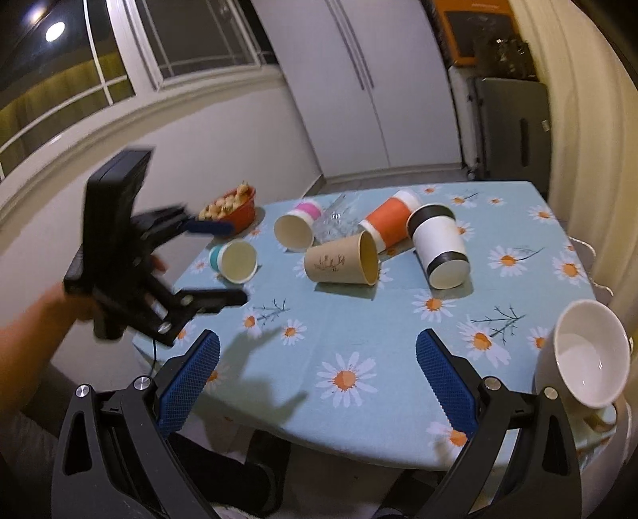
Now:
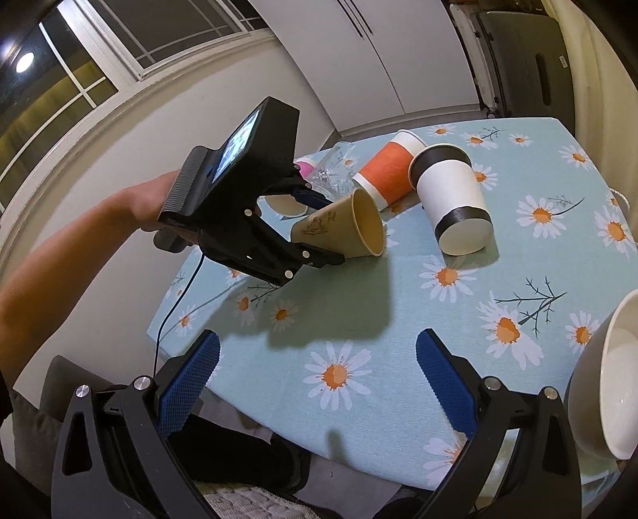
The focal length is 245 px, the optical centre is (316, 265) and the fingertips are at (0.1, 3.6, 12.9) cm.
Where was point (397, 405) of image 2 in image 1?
[401, 399]
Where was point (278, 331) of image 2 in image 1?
[288, 345]
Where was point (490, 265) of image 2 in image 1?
[466, 296]
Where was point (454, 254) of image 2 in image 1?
[439, 287]
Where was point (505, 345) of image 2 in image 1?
[480, 351]
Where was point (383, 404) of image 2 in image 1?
[389, 399]
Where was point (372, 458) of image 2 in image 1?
[383, 443]
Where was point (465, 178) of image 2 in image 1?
[451, 230]
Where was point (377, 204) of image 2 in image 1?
[377, 246]
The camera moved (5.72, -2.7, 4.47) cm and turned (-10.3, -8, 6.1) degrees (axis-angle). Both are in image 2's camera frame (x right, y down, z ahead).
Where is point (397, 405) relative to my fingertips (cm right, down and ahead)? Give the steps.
Same point in image 1: (401, 399)
Lens distortion: significant, but it mostly cancels in the depth
With the camera's turn undone = (401, 399) rotated by (10.3, 8, -6.1) degrees = (445, 342)
Disparity in y = 342 - 405 = -63 px
Pixels from centre = 342 - 265 = 77 px
Depth = (focal length * move down - pixels from centre * move ahead) / disparity = (245 * (-2.7) - 77 * 4.47) / (-63) = (-661.5 - 344.19) / (-63) = -1005.69 / (-63) = 16.0 cm
Right of the camera ~ 6.3 cm
Down from the camera ~ 10.9 cm
Offset = (right, down, depth) - fingertips = (6.3, 10.9, 16.0) - (0.1, 3.6, 12.9) = (6.2, 7.3, 3.1) cm
If I closed now, would that point be between the fingertips? no
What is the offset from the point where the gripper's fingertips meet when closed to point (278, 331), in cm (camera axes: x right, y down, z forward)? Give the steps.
Same point in image 1: (288, 345)
Lens distortion: small
With the camera's turn undone = (288, 345) rotated by (10.3, 8, -6.1) degrees = (329, 299)
Disparity in x = 329 - 278 = 51 px
Pixels from centre = 329 - 316 = 13 px
Depth = (focal length * move right - pixels from centre * move ahead) / disparity = (245 * 5.72 - 13 * 4.47) / 51 = (1401.4 - 58.11) / 51 = 1343.29 / 51 = 26.3 cm
Right of the camera ~ -4.1 cm
Down from the camera ~ 7.3 cm
Offset = (right, down, depth) - fingertips = (-4.1, 7.3, 26.3) - (0.1, 3.6, 12.9) = (-4.2, 3.7, 13.4) cm
If I closed now, would that point be between the fingertips? no
